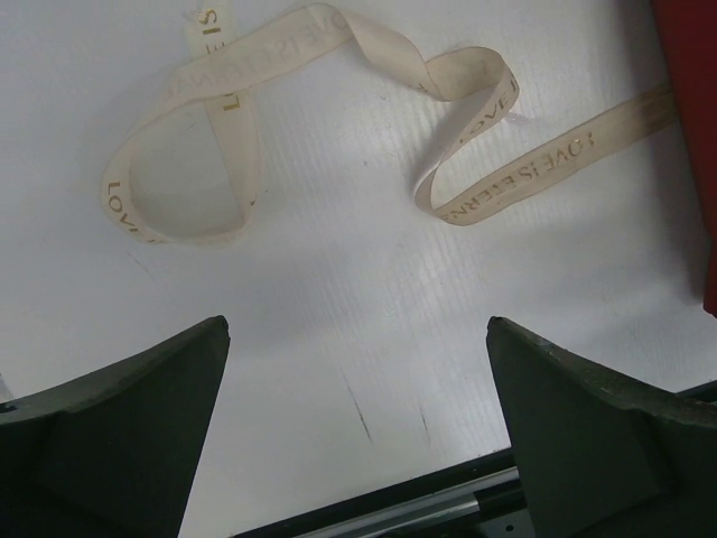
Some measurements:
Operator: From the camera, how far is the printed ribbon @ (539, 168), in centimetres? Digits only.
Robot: 25.9
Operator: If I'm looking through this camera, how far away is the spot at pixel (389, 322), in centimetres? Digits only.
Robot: 28.3
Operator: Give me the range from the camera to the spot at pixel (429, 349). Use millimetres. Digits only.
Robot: 291
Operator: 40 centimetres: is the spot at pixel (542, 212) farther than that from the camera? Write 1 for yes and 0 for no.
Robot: 0
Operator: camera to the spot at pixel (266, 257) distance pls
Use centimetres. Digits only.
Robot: 26.3
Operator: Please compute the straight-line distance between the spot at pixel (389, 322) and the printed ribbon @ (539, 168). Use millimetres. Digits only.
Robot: 130
